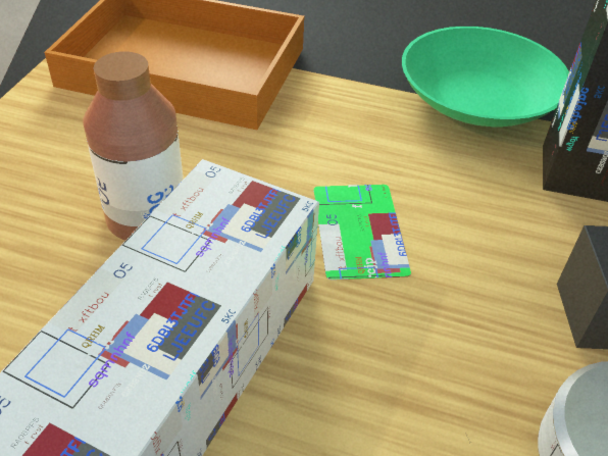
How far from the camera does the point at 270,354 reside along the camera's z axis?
389 mm

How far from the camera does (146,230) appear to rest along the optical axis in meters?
0.36

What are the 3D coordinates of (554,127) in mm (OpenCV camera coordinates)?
(181, -73, 499)

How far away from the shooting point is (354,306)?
0.41 metres

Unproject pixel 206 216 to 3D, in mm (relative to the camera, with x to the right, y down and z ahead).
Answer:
(-52, -6, 366)

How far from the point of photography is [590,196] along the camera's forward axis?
489 mm

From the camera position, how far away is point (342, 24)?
2.150ft

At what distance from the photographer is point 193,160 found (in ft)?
1.65

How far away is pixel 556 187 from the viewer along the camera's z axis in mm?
490

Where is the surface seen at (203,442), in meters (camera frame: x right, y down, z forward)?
(-0.050, 0.105, 0.339)

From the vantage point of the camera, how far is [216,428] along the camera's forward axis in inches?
13.82

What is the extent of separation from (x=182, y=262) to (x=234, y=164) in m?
0.17

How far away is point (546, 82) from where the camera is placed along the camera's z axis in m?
0.57
